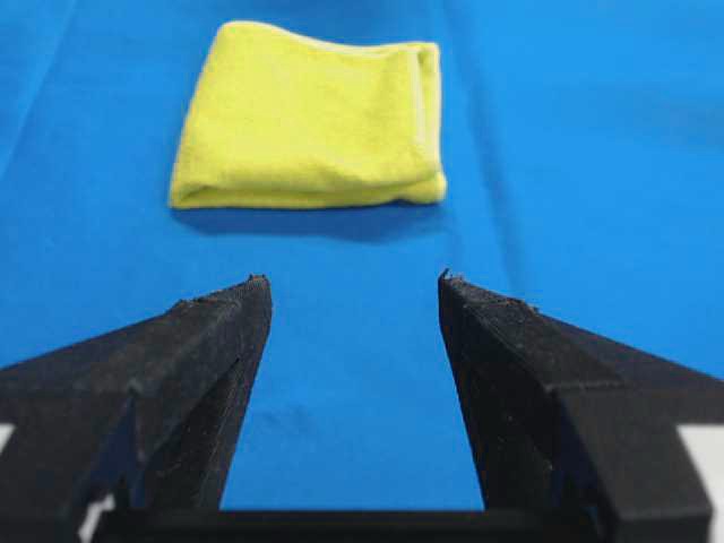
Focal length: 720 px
From the look of it, pixel <329, 113> is forty-one centimetres from the camera.
Going straight from pixel <672, 399> to pixel <416, 319> covers twenty-seven centimetres.
Pixel <672, 399> has a depth from the camera of eight centimetres.
From the look of it, pixel <315, 347> is thirty-four centimetres from the camera.
Seen from the camera, pixel <662, 240> lies at a depth of thirty-eight centimetres.
In the real scene, pixel <662, 240> and pixel <329, 113> are separated by nineteen centimetres, point to point.
